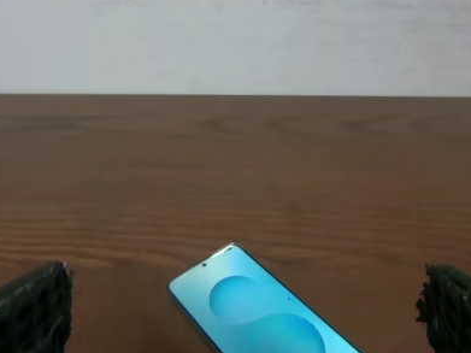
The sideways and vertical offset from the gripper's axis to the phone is 1 centimeter right and 15 centimeters down.
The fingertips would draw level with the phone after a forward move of 11 centimeters.
